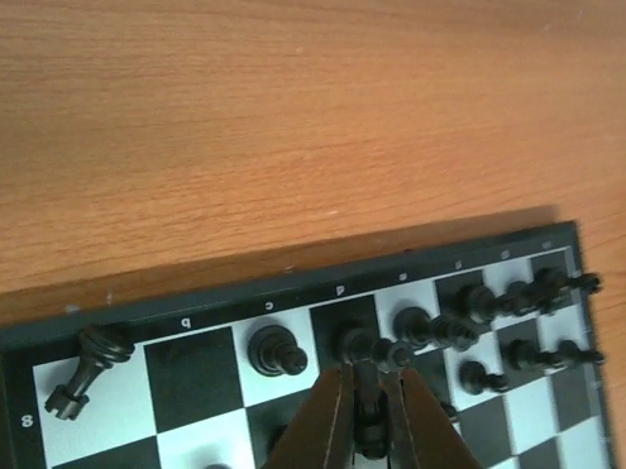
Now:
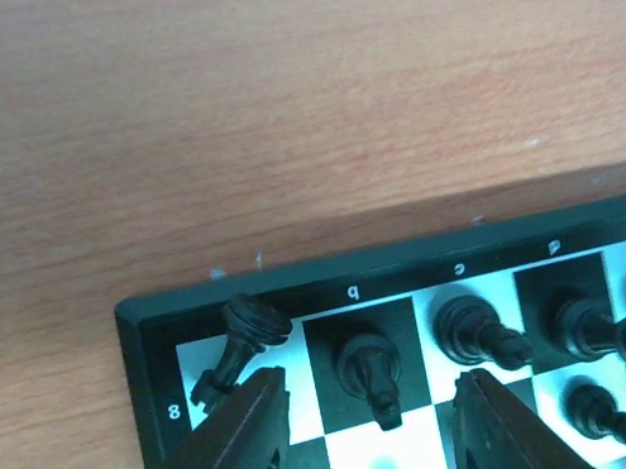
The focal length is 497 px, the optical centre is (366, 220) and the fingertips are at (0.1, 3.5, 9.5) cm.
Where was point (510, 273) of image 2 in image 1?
[306, 309]
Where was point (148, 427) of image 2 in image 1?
[2, 438]
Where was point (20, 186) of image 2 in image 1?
out of view
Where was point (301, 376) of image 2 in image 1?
[140, 388]
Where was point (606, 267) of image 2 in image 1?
[376, 305]
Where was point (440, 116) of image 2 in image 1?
[264, 190]
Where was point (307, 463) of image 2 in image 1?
[140, 457]
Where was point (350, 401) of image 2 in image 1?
[179, 406]
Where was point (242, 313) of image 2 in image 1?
[95, 338]
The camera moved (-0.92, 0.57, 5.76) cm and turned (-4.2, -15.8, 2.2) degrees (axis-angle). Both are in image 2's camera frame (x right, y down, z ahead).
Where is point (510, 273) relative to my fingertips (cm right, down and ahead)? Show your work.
In image 1: (306, 309)
Lens distortion: small
With the camera's turn undone = (306, 309) rotated by (4.2, 15.8, -2.2) degrees = (447, 272)
Disparity in x = 447 - 510 = -63 px
Pixels from centre = 447 - 366 = 81 px
Depth = (focal length · move right - pixels from centre · move ahead) / disparity = (497 · (-0.92) - 81 · 5.76) / (-63) = (-457.24 - 466.56) / (-63) = -923.8 / (-63) = 14.7 cm
Right of the camera = (x - centre x) · depth / focal length = (510 - 366) · 14.7 / 497 = 4.3 cm
Down from the camera = (y - centre y) · depth / focal length = (273 - 220) · 14.7 / 497 = 1.6 cm
Offset = (right, down, depth) - fingertips = (4.3, 1.6, 14.7) - (0.1, 3.5, 9.5) = (4.2, -1.9, 5.2) cm
Between the fingers? no
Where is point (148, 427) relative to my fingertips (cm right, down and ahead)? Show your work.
In image 1: (2, 438)
Lens distortion: small
With the camera's turn undone = (2, 438) rotated by (4.2, 15.8, -2.2) degrees = (194, 379)
Disparity in y = 379 - 427 = -48 px
Pixels from centre = 379 - 220 = 159 px
Depth = (focal length · move down - pixels from centre · move ahead) / disparity = (497 · 0.57 - 159 · 5.76) / (-48) = (283.29 - 915.84) / (-48) = -632.55 / (-48) = 13.2 cm
Right of the camera ≈ -5.9 cm
Down from the camera ≈ 5.6 cm
Offset = (right, down, depth) - fingertips = (-5.9, 5.6, 13.2) - (0.1, 3.5, 9.5) = (-6.0, 2.1, 3.7) cm
Between the fingers? no
